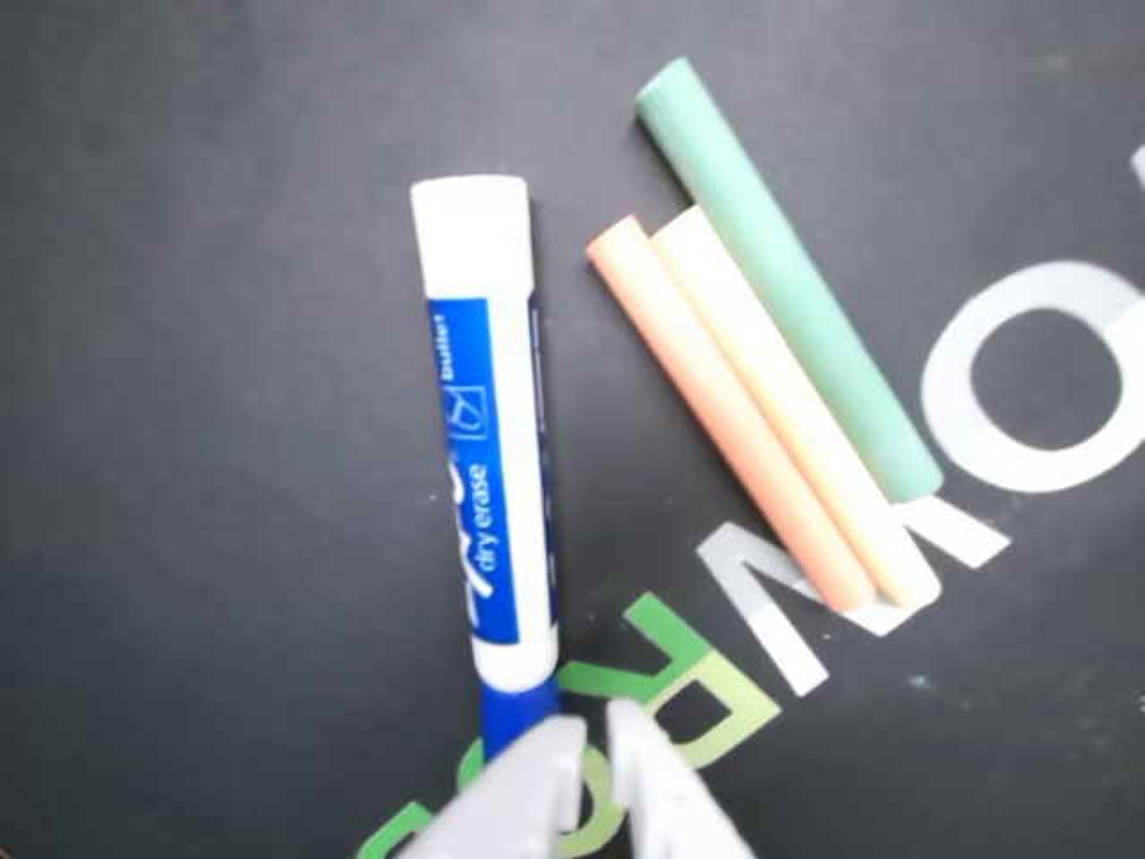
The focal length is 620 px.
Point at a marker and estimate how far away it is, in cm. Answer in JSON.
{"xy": [471, 219], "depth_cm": 9.3}
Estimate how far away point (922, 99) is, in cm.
9.7
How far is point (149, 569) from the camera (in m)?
0.142
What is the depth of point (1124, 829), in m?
0.132
